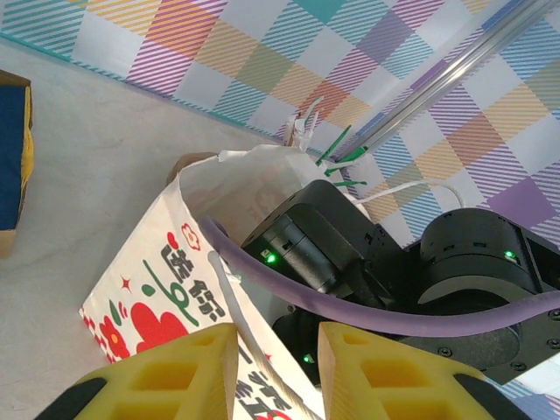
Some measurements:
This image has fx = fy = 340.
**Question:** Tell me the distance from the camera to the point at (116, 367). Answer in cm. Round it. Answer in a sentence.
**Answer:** Relative to the camera, the point at (116, 367) sits at a depth of 7 centimetres.

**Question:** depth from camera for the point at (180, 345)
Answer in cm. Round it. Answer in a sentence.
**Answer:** The point at (180, 345) appears at a camera distance of 8 centimetres.

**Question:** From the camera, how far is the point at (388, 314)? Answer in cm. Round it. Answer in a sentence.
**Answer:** The image puts the point at (388, 314) at a depth of 11 centimetres.

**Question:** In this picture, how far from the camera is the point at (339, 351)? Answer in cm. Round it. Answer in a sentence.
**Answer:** Relative to the camera, the point at (339, 351) sits at a depth of 7 centimetres.

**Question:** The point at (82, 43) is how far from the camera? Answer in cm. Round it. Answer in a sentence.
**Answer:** The point at (82, 43) appears at a camera distance of 54 centimetres.

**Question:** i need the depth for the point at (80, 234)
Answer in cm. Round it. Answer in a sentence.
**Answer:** The camera is separated from the point at (80, 234) by 40 centimetres.

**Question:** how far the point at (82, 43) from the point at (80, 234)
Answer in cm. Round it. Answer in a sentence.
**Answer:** The vector from the point at (82, 43) to the point at (80, 234) has a length of 33 centimetres.

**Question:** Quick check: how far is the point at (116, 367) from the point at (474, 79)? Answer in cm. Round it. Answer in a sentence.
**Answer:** The distance of the point at (116, 367) from the point at (474, 79) is about 90 centimetres.

